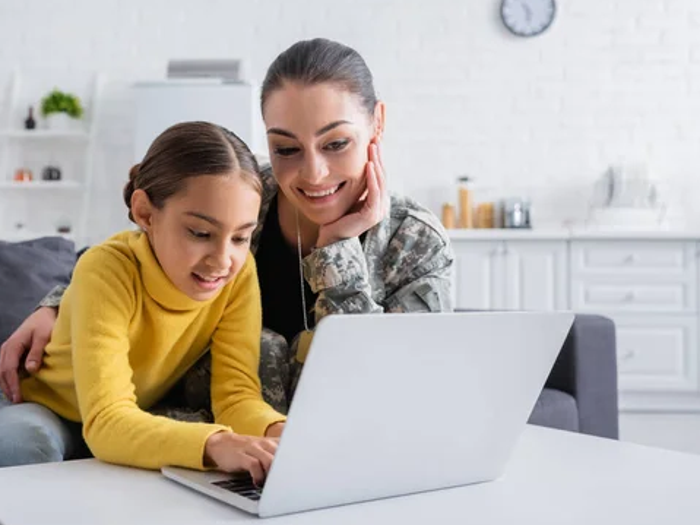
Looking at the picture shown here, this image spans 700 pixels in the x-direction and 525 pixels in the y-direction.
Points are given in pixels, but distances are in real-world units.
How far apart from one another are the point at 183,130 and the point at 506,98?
3.94 metres

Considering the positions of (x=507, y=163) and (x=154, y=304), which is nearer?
(x=154, y=304)

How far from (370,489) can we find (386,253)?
774 mm

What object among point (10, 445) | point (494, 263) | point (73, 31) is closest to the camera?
point (10, 445)

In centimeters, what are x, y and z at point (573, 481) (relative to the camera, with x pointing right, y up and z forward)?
(25, -25, 102)

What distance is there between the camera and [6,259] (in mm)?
1941

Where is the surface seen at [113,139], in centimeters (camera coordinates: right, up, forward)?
(-131, 68, 499)

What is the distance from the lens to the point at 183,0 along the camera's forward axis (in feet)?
16.7

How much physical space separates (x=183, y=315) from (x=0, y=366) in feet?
1.24

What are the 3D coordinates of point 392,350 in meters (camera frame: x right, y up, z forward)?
(0.04, -0.08, 0.85)

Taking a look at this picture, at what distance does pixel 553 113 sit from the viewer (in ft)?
16.4

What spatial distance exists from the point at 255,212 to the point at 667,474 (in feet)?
2.04

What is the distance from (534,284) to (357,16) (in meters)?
1.87

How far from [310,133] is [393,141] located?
3.68 meters

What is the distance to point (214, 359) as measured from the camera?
139cm

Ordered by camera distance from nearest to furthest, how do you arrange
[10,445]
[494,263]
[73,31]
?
[10,445], [494,263], [73,31]

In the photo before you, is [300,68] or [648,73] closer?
[300,68]

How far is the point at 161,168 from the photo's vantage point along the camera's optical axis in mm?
1271

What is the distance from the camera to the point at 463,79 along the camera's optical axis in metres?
5.03

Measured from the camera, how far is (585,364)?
7.05ft

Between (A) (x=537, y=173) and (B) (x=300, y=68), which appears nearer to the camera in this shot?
(B) (x=300, y=68)

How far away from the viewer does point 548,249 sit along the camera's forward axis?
425cm

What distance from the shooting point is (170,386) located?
4.82 ft
